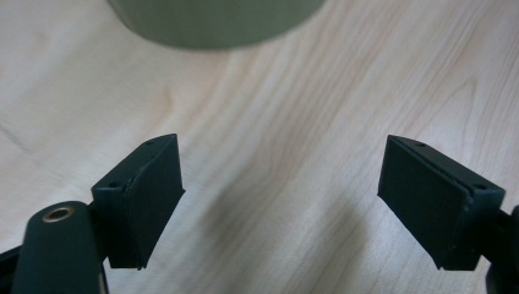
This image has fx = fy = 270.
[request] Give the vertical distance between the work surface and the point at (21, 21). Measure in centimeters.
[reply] 0.0 cm
